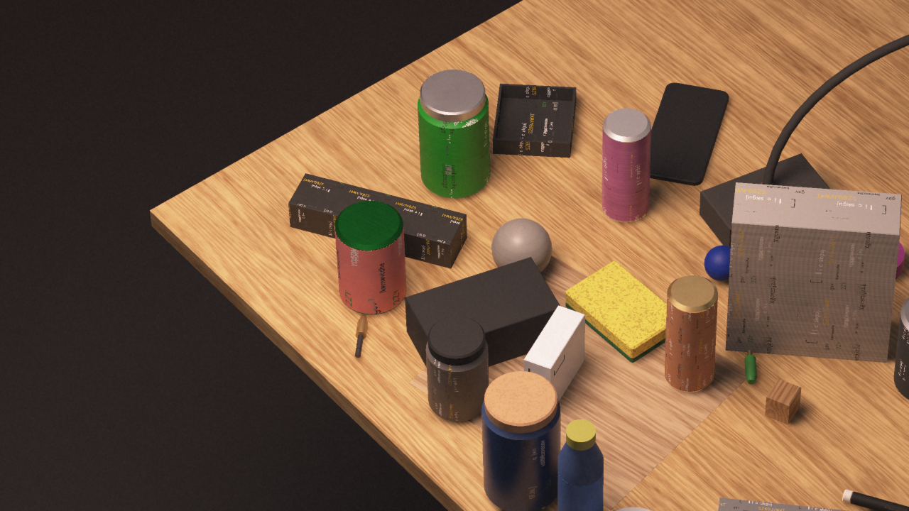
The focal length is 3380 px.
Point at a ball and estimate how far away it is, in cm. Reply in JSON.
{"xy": [521, 243], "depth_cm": 367.5}
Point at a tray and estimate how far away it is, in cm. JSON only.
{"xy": [535, 121], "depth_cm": 388.9}
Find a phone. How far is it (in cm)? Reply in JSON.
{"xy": [685, 133], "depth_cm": 386.2}
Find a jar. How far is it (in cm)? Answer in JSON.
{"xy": [456, 368], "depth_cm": 351.7}
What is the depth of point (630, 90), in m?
3.924
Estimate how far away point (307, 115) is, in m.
5.115
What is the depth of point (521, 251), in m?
3.675
